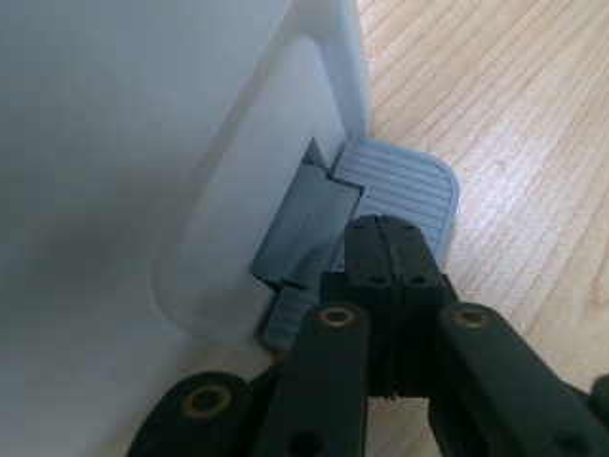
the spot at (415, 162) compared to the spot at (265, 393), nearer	The spot at (265, 393).
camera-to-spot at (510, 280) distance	4.5 inches.
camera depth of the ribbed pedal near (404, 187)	4.7 inches.
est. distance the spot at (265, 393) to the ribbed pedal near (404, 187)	3.0 inches.
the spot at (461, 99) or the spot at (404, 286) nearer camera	The spot at (404, 286).
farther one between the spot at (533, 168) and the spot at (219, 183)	The spot at (533, 168).
